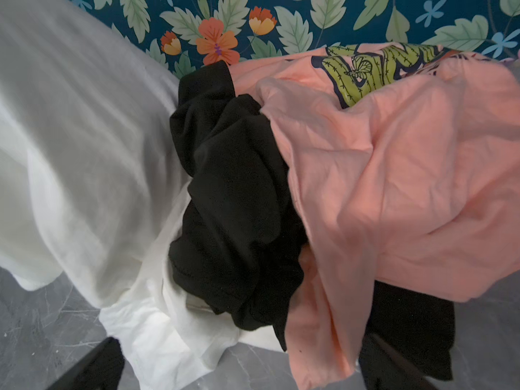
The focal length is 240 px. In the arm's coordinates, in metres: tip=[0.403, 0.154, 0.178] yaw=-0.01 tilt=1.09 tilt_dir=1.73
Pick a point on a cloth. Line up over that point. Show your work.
Cloth: at (427, 175)
Spot straight below the gripper: (292, 367)
Gap right in the image ≈ 0.123 m
Gap up in the image ≈ 0.103 m
Image right, in the arm's axes = (cos(yaw), sin(yaw)) = (cos(-0.01), sin(-0.01)) = (1.000, -0.010)
Image up, in the arm's axes = (-sin(yaw), cos(yaw)) = (0.010, 1.000)
Move = gap right × image right + gap up × image up = 0.123 × (1.000, -0.010) + 0.103 × (0.010, 1.000) = (0.124, 0.102) m
Goal = tip + move = (0.403, 0.154) + (0.124, 0.102) = (0.527, 0.256) m
Distance to move = √(0.124² + 0.102²) = 0.161 m
Lined up before the move (within 0.02 m)? 0.161 ≥ 0.02, so no
